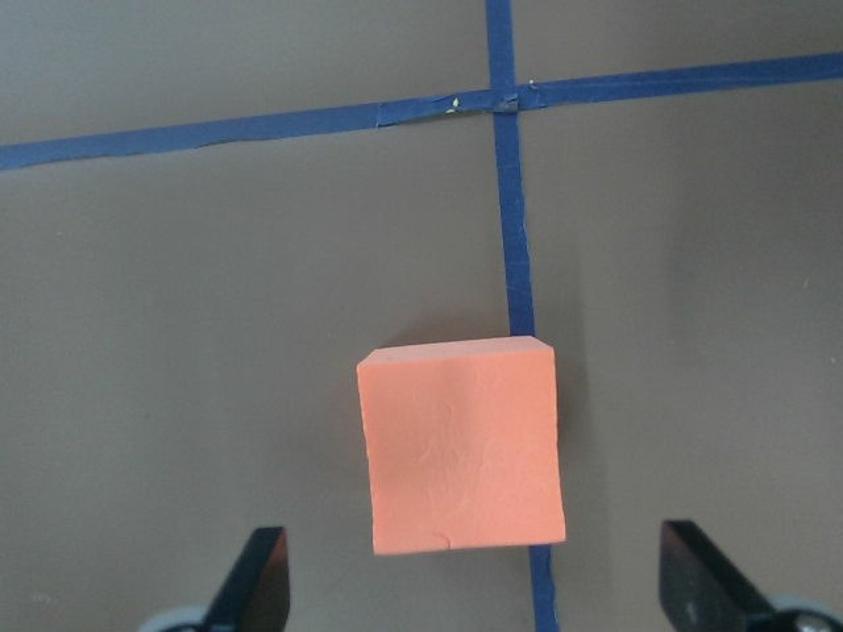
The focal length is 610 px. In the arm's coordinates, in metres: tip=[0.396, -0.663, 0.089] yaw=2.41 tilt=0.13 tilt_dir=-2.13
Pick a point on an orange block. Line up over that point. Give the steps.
Orange block: at (460, 445)
Where the gripper would land: (466, 509)
Offset right in the picture ≈ -0.001 m
Offset up in the picture ≈ 0.019 m
Picture right, in the arm's axes = (cos(yaw), sin(yaw)) = (cos(2.41), sin(2.41)) = (-0.744, 0.668)
Picture up, in the arm's axes = (-sin(yaw), cos(yaw)) = (-0.668, -0.744)
Move = offset right × picture right + offset up × picture up = -0.001 × (-0.744, 0.668) + 0.019 × (-0.668, -0.744) = (-0.012, -0.015) m
New position = tip + move = (0.396, -0.663) + (-0.012, -0.015) = (0.384, -0.678) m
Distance to move = √((-0.012)² + (-0.015)²) = 0.019 m
Lined up before moving (within 0.02 m)? 0.019 < 0.02, so yes
